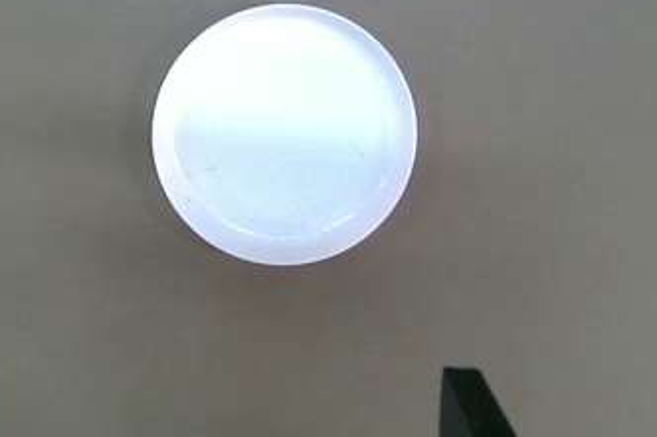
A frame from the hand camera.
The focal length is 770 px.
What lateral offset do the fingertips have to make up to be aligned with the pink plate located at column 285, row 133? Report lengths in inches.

right by 0.9

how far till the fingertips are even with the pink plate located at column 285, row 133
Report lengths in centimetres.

38.7

